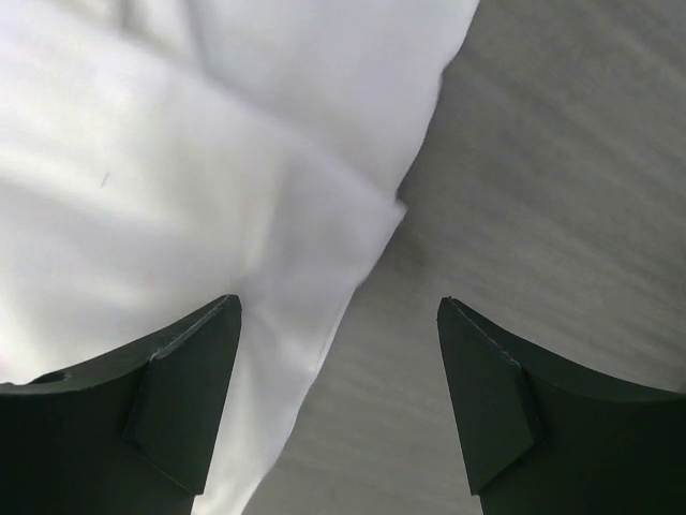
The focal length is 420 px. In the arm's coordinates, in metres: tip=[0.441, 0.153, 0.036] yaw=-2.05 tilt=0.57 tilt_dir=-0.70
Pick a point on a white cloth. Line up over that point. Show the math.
White cloth: at (210, 149)
Going straight down, the gripper lands at: (332, 294)
Gap right in the picture ≈ -0.040 m
Gap up in the picture ≈ 0.055 m
Picture right, in the arm's axes = (cos(yaw), sin(yaw)) = (cos(-2.05), sin(-2.05)) = (-0.461, -0.887)
Picture up, in the arm's axes = (-sin(yaw), cos(yaw)) = (0.887, -0.461)
Move = gap right × picture right + gap up × picture up = -0.040 × (-0.461, -0.887) + 0.055 × (0.887, -0.461) = (0.067, 0.010) m
Target = tip + move = (0.441, 0.153) + (0.067, 0.010) = (0.508, 0.163) m
Distance to move = √(0.067² + 0.010²) = 0.068 m
Lined up already (within 0.02 m)? 0.068 ≥ 0.02, so no
